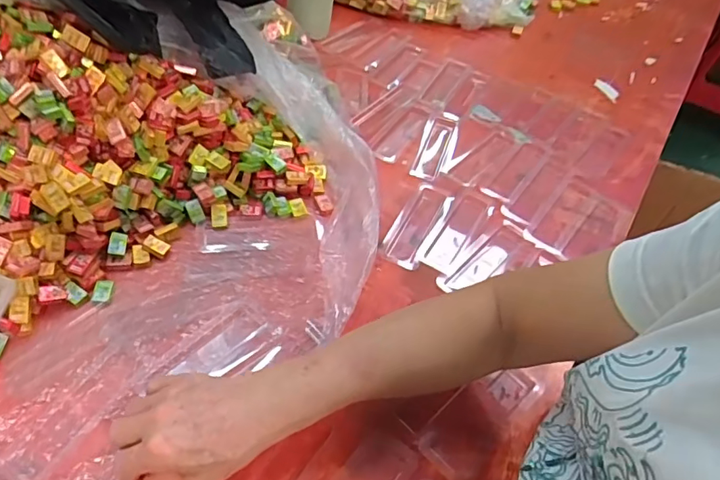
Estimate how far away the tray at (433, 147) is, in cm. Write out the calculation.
Opposite edges: (446, 114), (424, 179)
Real size ~ 9.1 cm
Apparent size = sqrt((446 - 424)**2 + (179 - 114)**2) = 69 px
Focal length ~ 500 px
Distance = focal length * real size / apparent size = 500 * 9.1 / 69 = 65.9 cm
